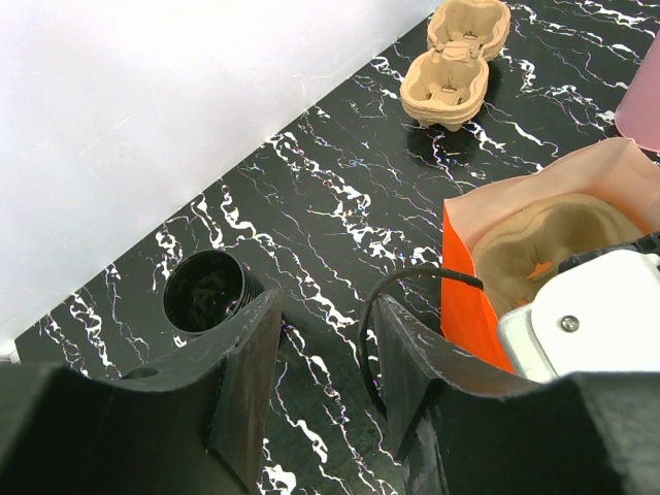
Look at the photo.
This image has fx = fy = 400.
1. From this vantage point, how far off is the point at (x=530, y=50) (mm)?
606
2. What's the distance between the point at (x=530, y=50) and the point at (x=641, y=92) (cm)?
19.9
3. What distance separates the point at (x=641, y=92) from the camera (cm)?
46.0
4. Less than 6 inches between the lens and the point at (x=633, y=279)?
Yes.
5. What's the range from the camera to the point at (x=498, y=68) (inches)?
23.8
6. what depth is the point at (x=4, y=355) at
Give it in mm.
603
